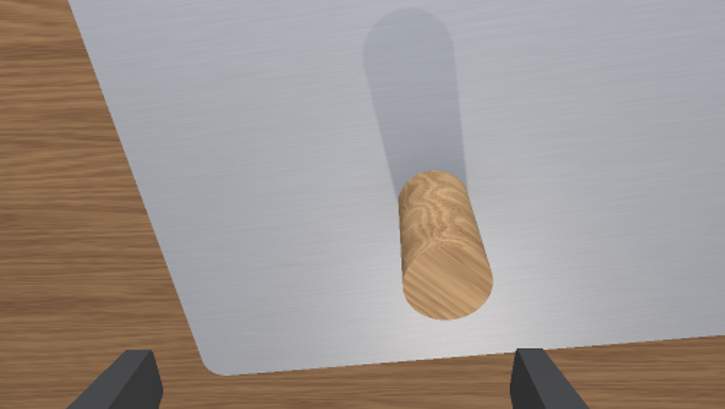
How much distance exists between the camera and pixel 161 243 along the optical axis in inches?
13.10

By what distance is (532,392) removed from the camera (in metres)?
0.12

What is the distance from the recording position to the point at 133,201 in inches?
12.61

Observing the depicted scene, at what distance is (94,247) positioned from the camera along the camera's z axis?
1.102 ft

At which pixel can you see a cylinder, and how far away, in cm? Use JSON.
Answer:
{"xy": [441, 247], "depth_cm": 23.4}

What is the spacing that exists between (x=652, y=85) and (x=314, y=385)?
0.28 meters

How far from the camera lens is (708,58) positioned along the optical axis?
0.27 metres

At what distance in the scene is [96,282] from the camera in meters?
0.35

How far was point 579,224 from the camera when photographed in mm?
317

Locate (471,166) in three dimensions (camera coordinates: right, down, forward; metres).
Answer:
(0.060, -0.020, 0.303)

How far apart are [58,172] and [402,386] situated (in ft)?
0.84

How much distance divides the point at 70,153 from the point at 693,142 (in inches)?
13.33

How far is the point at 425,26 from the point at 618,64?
0.10 metres

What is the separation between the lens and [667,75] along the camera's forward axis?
0.28 m

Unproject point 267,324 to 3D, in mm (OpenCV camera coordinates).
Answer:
(-62, 79, 359)
